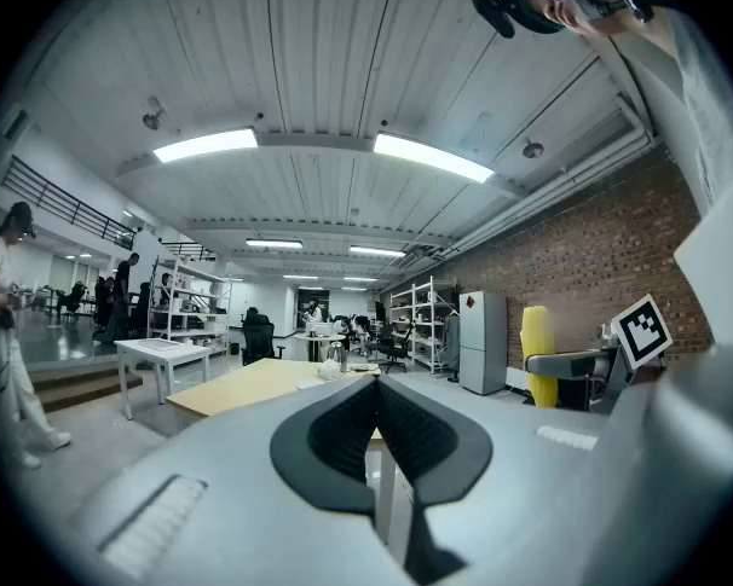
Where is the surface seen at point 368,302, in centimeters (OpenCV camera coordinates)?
(5.9, 32.3, 603.3)

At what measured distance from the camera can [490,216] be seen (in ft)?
8.80

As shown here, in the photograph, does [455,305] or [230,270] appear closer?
[455,305]

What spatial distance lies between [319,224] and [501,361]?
12.603 feet

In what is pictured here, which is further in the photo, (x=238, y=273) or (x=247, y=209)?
(x=238, y=273)

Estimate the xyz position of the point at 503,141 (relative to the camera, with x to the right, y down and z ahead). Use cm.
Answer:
(140.4, -155.8, 124.5)

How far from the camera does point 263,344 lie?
2671 mm

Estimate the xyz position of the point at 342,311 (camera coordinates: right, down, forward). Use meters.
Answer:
(-0.769, 0.592, 5.876)

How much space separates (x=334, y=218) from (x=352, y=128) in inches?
70.78

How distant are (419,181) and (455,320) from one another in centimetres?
228.1

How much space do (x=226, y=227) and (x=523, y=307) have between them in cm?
529.0

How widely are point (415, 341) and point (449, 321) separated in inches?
53.19

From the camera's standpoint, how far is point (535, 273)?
1.93 meters

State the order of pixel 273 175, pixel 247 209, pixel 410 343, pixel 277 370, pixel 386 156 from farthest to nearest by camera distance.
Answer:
pixel 410 343 > pixel 247 209 > pixel 273 175 > pixel 386 156 > pixel 277 370

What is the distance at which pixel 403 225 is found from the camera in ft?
10.82

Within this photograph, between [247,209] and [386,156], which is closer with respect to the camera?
[386,156]

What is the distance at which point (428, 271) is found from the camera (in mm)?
4844

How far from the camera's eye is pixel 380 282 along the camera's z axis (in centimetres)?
561.9

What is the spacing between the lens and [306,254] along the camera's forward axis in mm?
4941

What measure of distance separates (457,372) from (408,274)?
3.32 metres

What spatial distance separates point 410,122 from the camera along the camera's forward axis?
126.7 centimetres

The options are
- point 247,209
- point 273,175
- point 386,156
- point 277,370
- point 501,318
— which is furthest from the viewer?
point 247,209

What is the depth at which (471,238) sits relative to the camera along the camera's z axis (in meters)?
2.81
